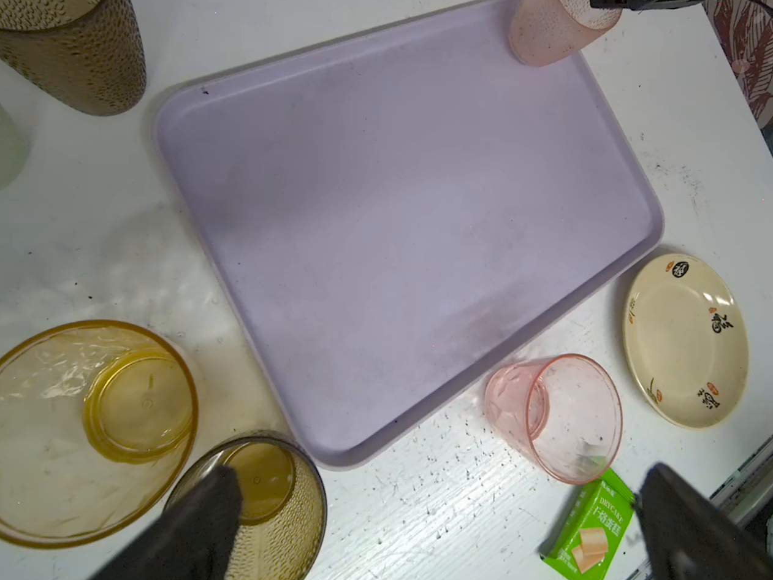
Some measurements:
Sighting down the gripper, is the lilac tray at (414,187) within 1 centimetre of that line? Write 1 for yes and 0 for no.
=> 0
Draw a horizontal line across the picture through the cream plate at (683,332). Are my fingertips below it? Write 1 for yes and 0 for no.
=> 1
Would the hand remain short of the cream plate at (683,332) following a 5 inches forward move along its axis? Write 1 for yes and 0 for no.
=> 1
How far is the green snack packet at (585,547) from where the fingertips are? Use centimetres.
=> 30 centimetres
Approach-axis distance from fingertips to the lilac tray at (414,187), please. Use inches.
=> 10 inches
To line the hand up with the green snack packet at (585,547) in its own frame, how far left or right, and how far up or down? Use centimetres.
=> Right by 11 centimetres / down by 24 centimetres
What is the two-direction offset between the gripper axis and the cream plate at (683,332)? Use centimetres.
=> Right by 24 centimetres / down by 16 centimetres
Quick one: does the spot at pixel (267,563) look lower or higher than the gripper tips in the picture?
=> Lower
